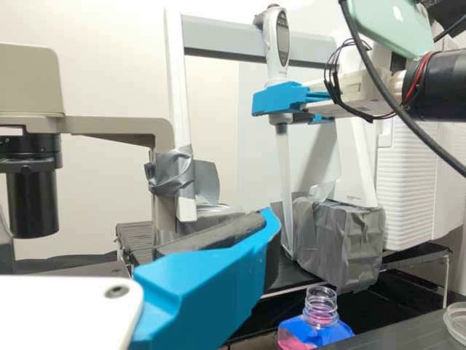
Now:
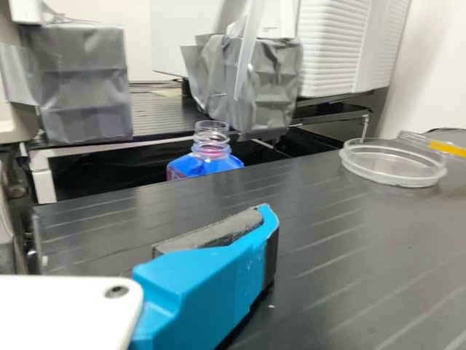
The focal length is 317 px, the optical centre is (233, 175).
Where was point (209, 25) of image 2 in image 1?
[290, 182]
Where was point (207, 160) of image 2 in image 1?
[319, 326]
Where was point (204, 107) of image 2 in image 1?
[292, 254]
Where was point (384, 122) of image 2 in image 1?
[465, 259]
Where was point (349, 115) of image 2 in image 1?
[430, 257]
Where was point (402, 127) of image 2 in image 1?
out of view
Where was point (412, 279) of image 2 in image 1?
out of view
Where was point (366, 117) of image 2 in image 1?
[447, 257]
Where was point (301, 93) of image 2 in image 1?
[386, 246]
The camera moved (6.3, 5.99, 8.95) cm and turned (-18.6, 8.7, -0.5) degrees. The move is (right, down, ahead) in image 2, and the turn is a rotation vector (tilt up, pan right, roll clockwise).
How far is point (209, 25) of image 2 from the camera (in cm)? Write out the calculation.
In image 1: (290, 182)
Lens distortion: small
Corrected for the turn = (290, 182) rotated by (18.6, -8.7, 0.5) degrees = (243, 77)
Parallax in y = 77 - 25 = 52 px
Pixels from centre = 77 - 175 = -98 px
Depth = (focal length · move down - pixels from centre · move ahead) / parallax = (317 · 5.99 - (-98) · 8.95) / 52 = (1898.83 - (-877.1)) / 52 = 2775.93 / 52 = 53.4 cm
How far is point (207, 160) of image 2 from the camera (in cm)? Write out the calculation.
In image 1: (319, 326)
Lens distortion: small
Corrected for the turn = (319, 326) rotated by (18.6, -8.7, 0.5) degrees = (263, 211)
Parallax in x = 263 - 207 = 56 px
Pixels from centre = 263 - 233 = 30 px
Depth = (focal length · move right - pixels from centre · move ahead) / parallax = (317 · 6.3 - 30 · 8.95) / 56 = (1997.1 - 268.5) / 56 = 1728.6 / 56 = 30.9 cm
